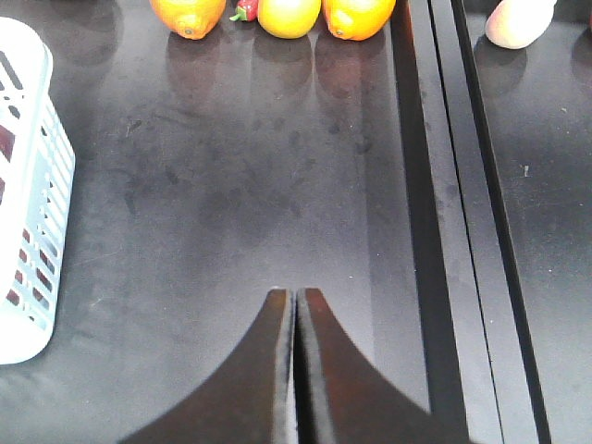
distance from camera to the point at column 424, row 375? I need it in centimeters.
40.0 cm

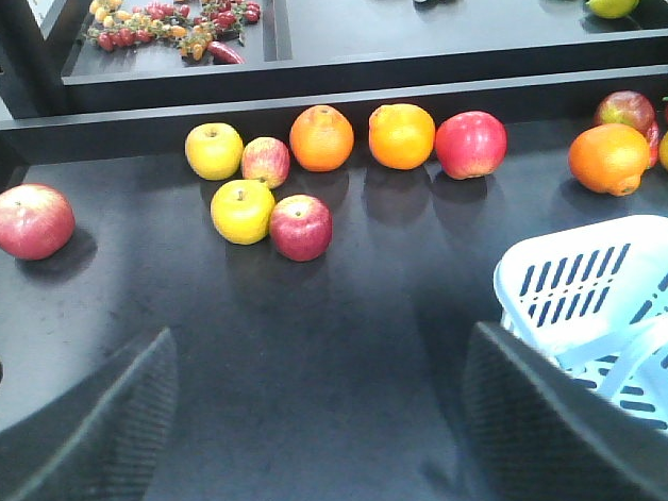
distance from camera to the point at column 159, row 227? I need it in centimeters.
68.8 cm

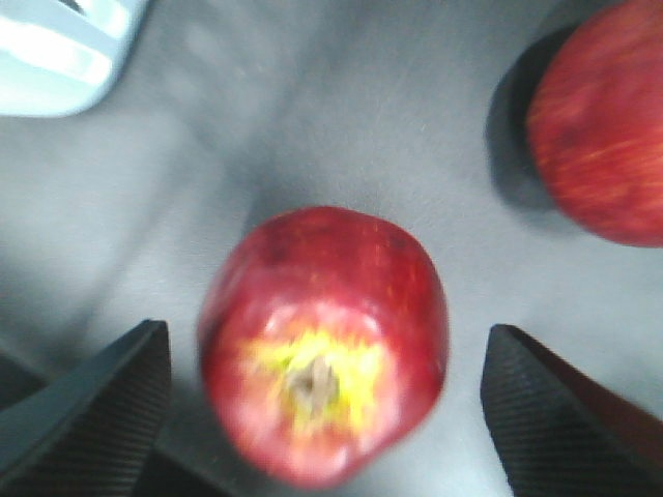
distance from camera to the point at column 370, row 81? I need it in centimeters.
18.3 cm

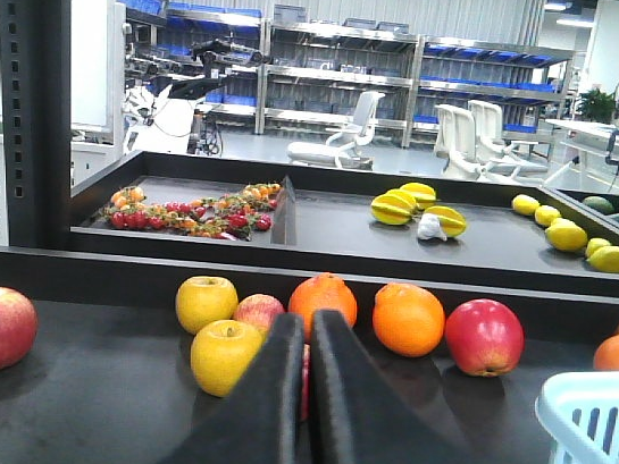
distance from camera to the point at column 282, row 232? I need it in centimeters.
112.4 cm

